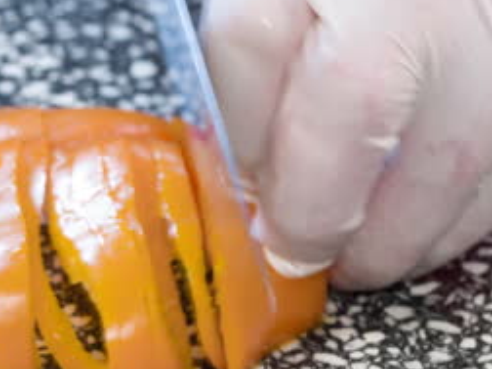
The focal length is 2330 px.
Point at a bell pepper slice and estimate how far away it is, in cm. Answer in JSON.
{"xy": [231, 260], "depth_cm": 49.4}
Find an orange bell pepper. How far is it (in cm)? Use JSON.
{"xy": [118, 252], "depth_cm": 49.0}
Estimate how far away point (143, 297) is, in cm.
48.6
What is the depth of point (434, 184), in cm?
50.3
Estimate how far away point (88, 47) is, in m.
0.609
